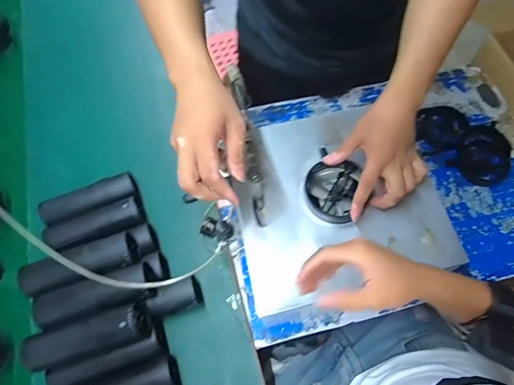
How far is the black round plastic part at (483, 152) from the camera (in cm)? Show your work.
Edge pixels: (462, 139), (508, 174)
Real size ~ 12.1 cm
Apparent size = sqrt((508 - 462)**2 + (174 - 139)**2) = 58 px
Focal length ~ 340 px
Depth = focal length * real size / apparent size = 340 * 12.1 / 58 = 70.9 cm
